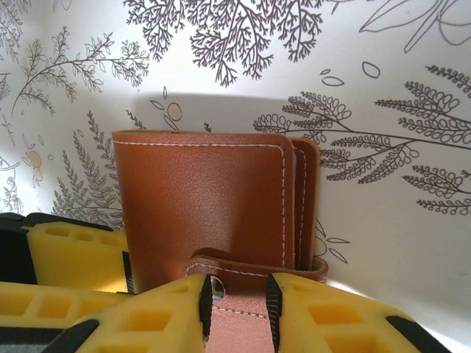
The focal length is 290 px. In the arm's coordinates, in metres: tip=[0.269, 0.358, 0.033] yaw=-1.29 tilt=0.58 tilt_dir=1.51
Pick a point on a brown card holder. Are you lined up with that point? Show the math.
Brown card holder: at (219, 205)
Going straight down, the gripper lands at: (243, 284)
Gap right in the image ≈ -0.008 m
Gap up in the image ≈ 0.025 m
Image right, in the arm's axes = (cos(yaw), sin(yaw)) = (cos(-1.29), sin(-1.29)) = (0.277, -0.961)
Image up, in the arm's axes = (-sin(yaw), cos(yaw)) = (0.961, 0.277)
Move = gap right × image right + gap up × image up = -0.008 × (0.277, -0.961) + 0.025 × (0.961, 0.277) = (0.022, 0.015) m
Target = tip + move = (0.269, 0.358) + (0.022, 0.015) = (0.291, 0.373) m
Length of the move = √(0.022² + 0.015²) = 0.027 m
Lined up (within 0.02 m)? 0.027 ≥ 0.02, so no
